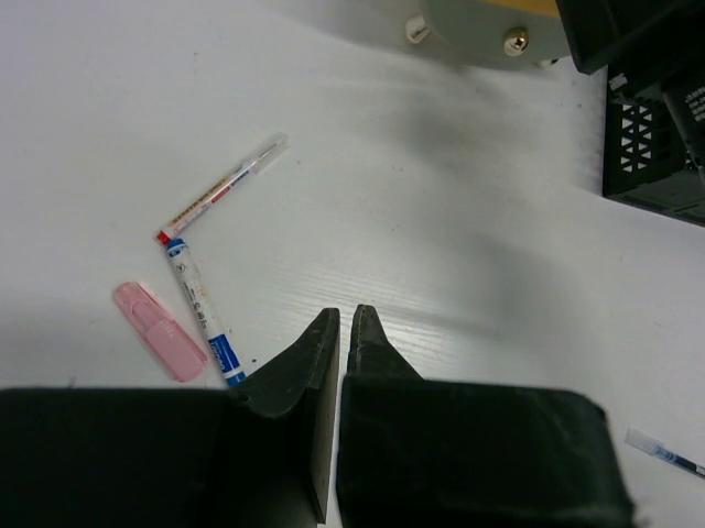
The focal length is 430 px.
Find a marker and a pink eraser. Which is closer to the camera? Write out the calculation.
Marker: pixel (275, 145), depth ~ 36.6 cm
Pink eraser: pixel (184, 360), depth ~ 31.4 cm
Depths: 31.4 < 36.6
Answer: pink eraser
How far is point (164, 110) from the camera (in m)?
0.34
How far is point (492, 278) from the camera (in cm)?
40.8
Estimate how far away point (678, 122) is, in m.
0.25
